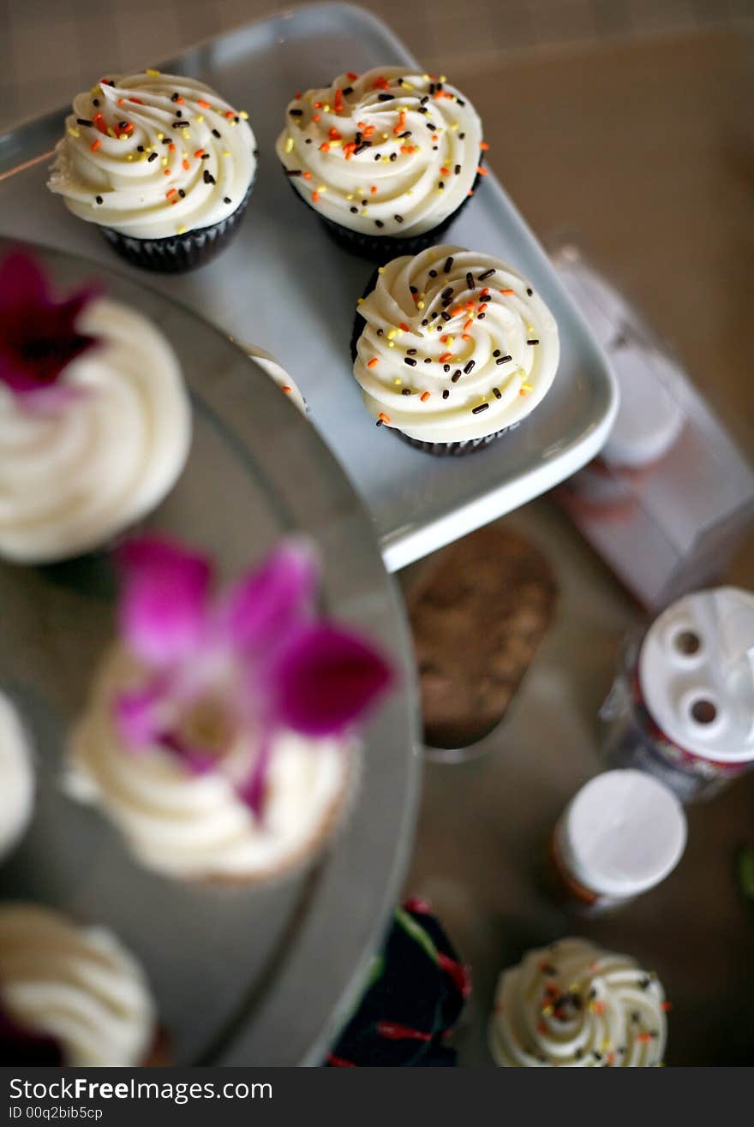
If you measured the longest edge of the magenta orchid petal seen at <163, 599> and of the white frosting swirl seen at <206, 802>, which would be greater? The white frosting swirl
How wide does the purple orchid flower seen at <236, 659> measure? 6.3 centimetres
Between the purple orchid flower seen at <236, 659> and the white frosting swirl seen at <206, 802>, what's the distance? 3.5 centimetres
